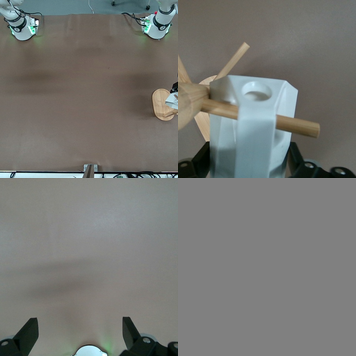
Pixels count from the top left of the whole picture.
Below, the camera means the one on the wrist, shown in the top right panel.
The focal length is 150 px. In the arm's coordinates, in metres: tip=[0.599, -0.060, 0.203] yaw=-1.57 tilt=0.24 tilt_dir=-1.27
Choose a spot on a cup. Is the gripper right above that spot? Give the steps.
Cup: at (251, 133)
Going straight down, the gripper lands at: (250, 153)
Error right in the picture ≈ -0.009 m
Error up in the picture ≈ 0.040 m
Picture right, in the arm's axes = (cos(yaw), sin(yaw)) = (cos(-1.57), sin(-1.57)) = (0.001, -1.000)
Picture up, in the arm's axes = (-sin(yaw), cos(yaw)) = (1.000, 0.001)
Move = error right × picture right + error up × picture up = -0.009 × (0.001, -1.000) + 0.040 × (1.000, 0.001) = (0.040, 0.009) m
Target = tip + move = (0.599, -0.060) + (0.040, 0.009) = (0.639, -0.051) m
Distance to move = √(0.040² + 0.009²) = 0.041 m
Lined up (within 0.02 m)? 0.041 ≥ 0.02, so no
